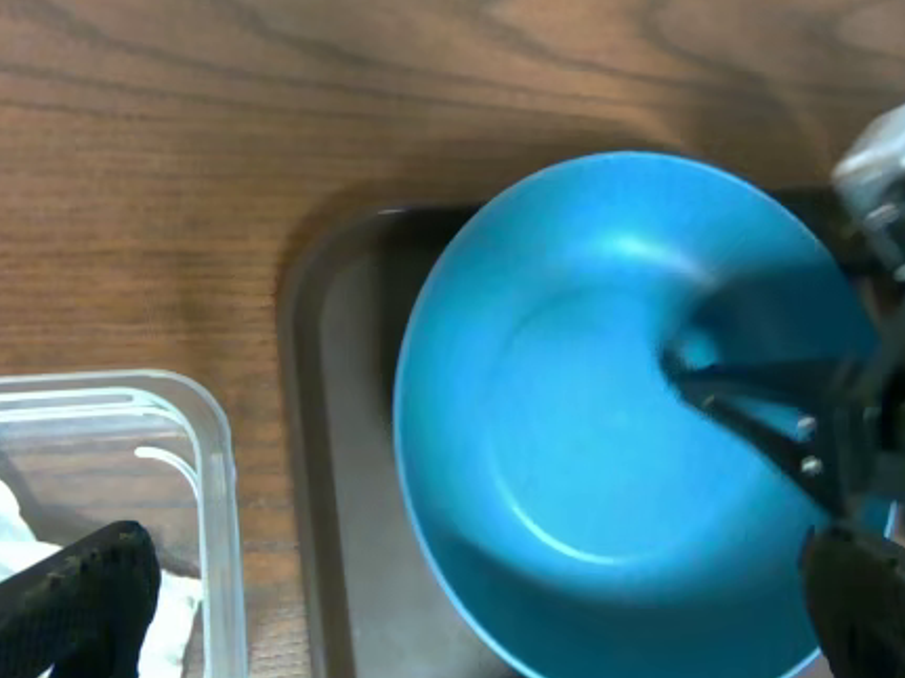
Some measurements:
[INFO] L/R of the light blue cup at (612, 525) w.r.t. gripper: right
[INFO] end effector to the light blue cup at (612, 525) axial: 14.6 cm
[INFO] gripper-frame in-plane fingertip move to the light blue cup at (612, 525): right by 5.3 cm; down by 13.1 cm
